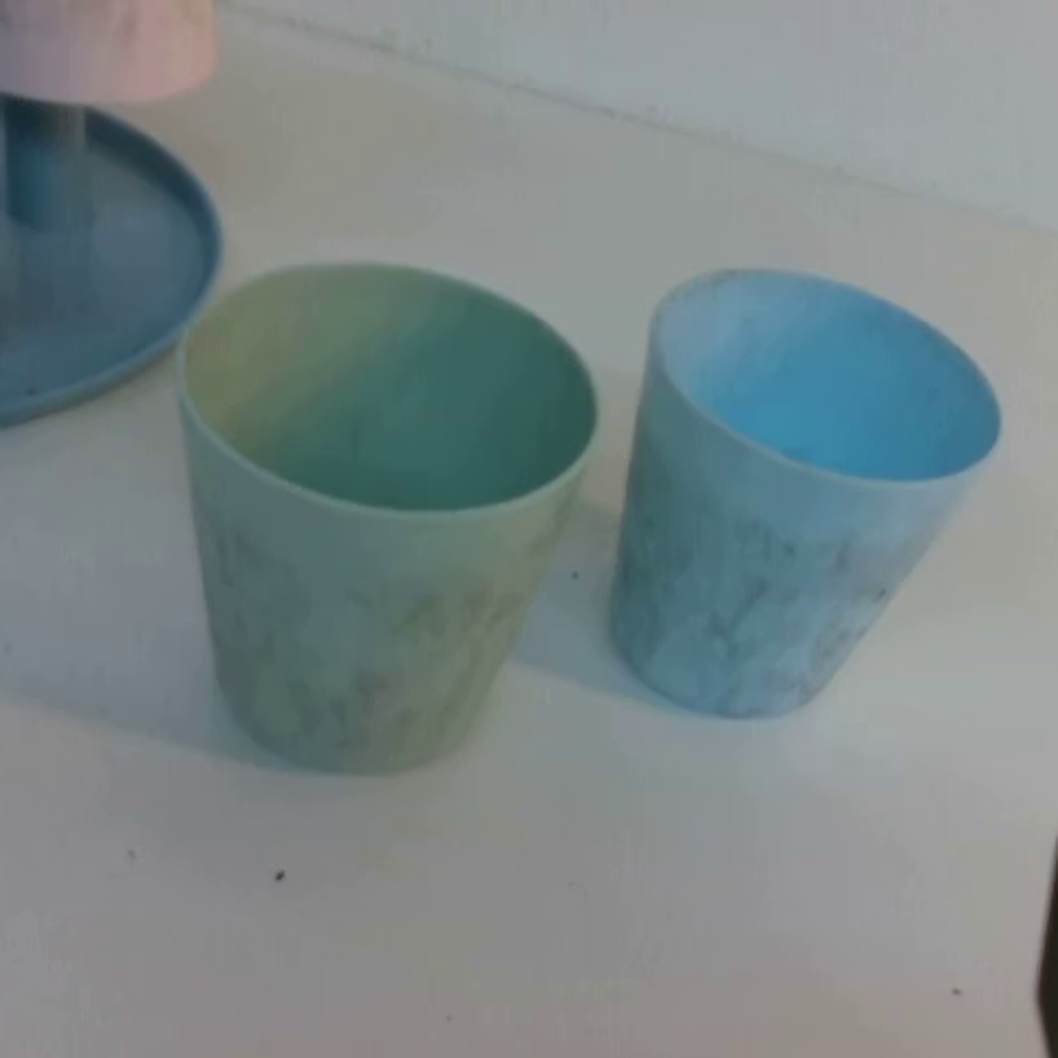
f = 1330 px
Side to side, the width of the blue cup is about 2.7 inches.
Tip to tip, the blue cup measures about 4.1 inches.
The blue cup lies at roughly 10.5 inches from the camera.
